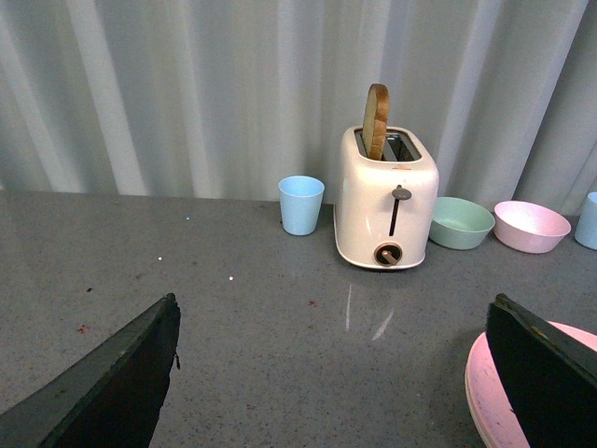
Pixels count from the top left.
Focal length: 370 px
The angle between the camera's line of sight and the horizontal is 31 degrees.
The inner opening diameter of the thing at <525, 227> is 4.3 inches.
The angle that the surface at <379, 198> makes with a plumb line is 2 degrees.
